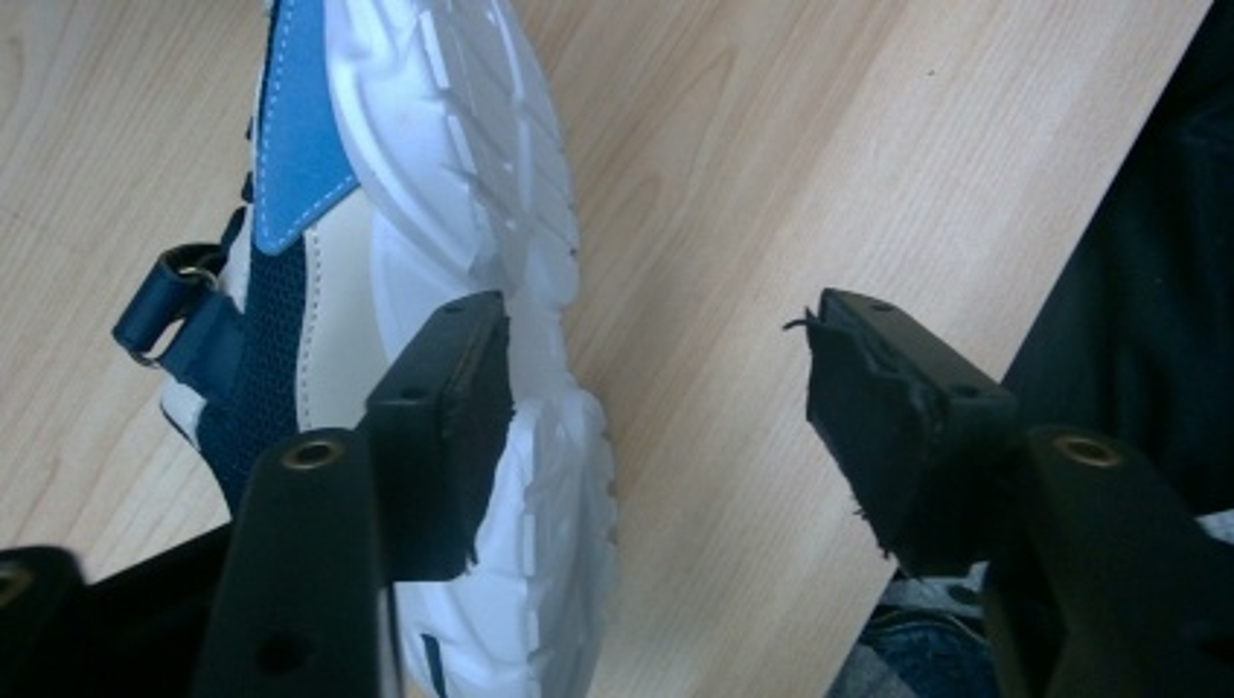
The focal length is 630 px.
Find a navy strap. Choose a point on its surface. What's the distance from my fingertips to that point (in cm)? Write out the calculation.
Where the fingertips would meet: at (673, 360), depth ~ 11.2 cm
Navy strap: at (178, 298), depth ~ 14.1 cm
Forward = object depth - fingertip depth = 14.1 - 11.2 = 2.9 cm
Right of the fingertips ~ -10.8 cm
Down from the fingertips ~ -1.3 cm
Total distance = sqrt(forward**2 + right**2 + down**2) = sqrt(2.9**2 + (-10.8)**2 + (-1.3)**2) = 11.3 cm
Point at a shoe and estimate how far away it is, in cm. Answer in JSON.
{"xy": [405, 213], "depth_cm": 12.3}
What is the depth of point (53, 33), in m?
0.226
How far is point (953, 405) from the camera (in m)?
0.074
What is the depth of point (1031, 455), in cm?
7.1
